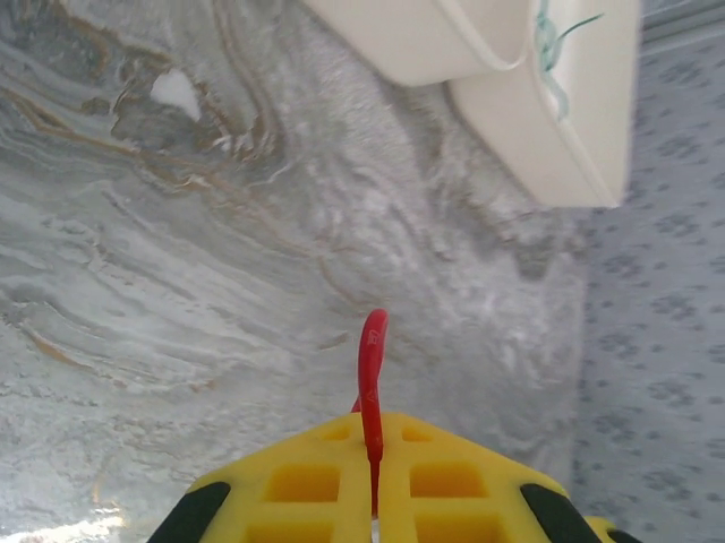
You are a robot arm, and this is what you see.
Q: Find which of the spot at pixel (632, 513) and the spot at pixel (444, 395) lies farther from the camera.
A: The spot at pixel (632, 513) is farther.
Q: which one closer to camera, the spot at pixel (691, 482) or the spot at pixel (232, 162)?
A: The spot at pixel (232, 162) is nearer.
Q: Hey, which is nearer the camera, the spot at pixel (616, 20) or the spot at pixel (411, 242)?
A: The spot at pixel (411, 242) is closer.
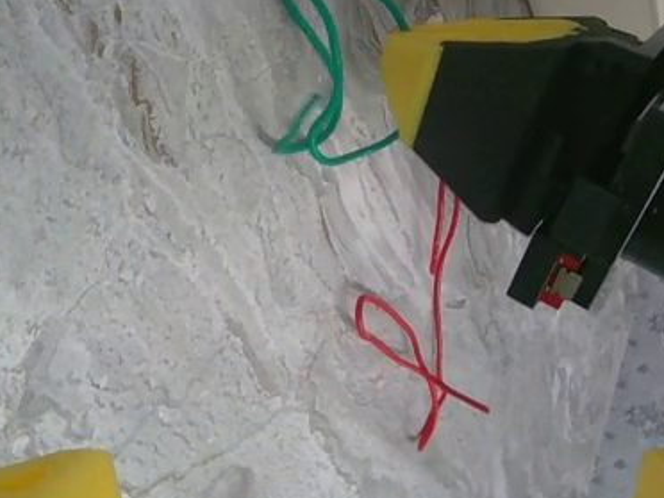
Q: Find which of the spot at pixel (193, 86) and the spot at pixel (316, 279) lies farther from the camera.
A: The spot at pixel (316, 279) is farther.
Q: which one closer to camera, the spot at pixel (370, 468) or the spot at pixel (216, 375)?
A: The spot at pixel (216, 375) is nearer.
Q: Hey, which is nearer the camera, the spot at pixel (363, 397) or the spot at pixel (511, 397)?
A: The spot at pixel (363, 397) is closer.
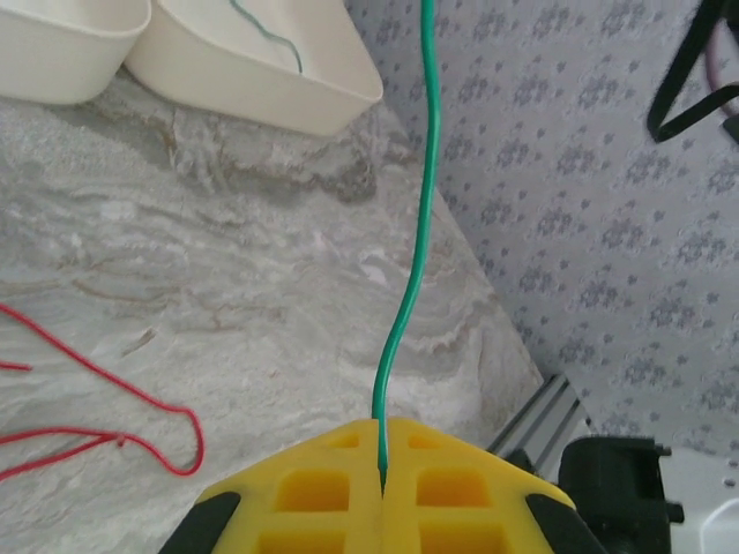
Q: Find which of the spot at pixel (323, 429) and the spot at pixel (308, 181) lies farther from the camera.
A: The spot at pixel (308, 181) is farther.
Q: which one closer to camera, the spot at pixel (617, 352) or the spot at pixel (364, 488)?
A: The spot at pixel (364, 488) is nearer.
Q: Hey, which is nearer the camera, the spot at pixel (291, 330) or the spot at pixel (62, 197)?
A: The spot at pixel (62, 197) is closer.
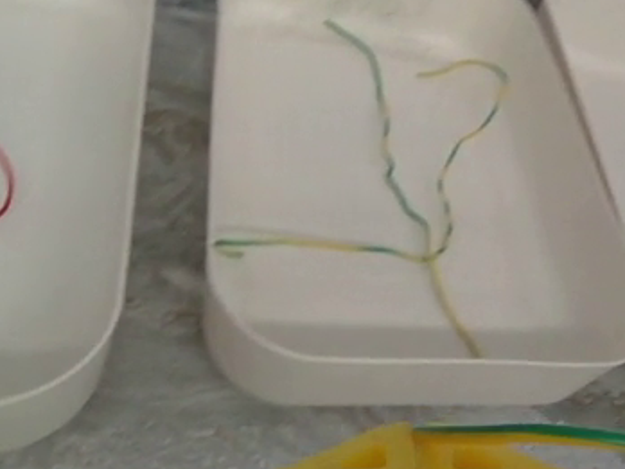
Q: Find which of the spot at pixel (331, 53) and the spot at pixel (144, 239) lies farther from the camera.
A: The spot at pixel (331, 53) is farther.
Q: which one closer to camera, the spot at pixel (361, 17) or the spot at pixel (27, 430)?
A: The spot at pixel (27, 430) is nearer.
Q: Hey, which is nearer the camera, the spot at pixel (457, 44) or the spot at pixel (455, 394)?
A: The spot at pixel (455, 394) is closer.
